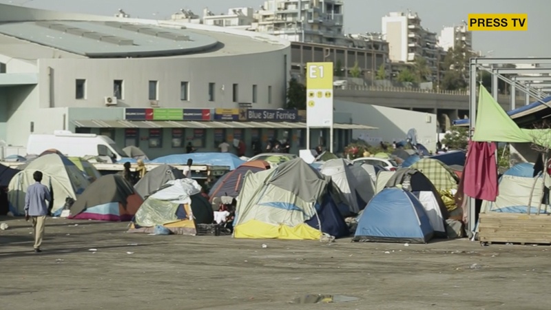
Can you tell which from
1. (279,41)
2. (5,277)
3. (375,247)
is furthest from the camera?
(279,41)

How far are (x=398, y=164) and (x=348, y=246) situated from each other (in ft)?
60.6

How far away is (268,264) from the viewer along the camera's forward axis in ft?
58.0

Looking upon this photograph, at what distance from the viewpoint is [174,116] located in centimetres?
5619

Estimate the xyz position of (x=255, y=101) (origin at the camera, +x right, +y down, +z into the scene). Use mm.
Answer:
(-1339, -3518, 64312)

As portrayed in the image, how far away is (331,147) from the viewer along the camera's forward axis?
46625 millimetres

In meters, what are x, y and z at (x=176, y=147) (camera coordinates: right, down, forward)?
(-5.66, -0.41, 55.88)

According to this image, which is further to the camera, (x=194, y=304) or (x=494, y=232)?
(x=494, y=232)

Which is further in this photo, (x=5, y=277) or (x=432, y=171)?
(x=432, y=171)

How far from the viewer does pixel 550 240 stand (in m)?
20.8

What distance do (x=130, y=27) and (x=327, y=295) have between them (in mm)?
60861

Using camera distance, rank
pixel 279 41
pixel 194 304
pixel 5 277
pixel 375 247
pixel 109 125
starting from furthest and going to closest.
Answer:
pixel 279 41 > pixel 109 125 > pixel 375 247 > pixel 5 277 > pixel 194 304

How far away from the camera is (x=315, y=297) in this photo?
13.4 meters

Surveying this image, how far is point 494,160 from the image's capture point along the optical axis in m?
22.4

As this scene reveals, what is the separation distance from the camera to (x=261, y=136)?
61188 millimetres

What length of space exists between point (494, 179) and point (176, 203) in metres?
7.69

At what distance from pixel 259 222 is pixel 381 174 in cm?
643

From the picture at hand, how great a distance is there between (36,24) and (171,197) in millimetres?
48106

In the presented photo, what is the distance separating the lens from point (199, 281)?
15.2m

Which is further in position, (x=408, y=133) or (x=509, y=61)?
(x=408, y=133)

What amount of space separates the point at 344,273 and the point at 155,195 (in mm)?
9166

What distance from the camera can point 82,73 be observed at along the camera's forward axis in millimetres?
54031

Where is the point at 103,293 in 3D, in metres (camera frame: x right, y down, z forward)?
(-2.43, 1.96, 13.82)
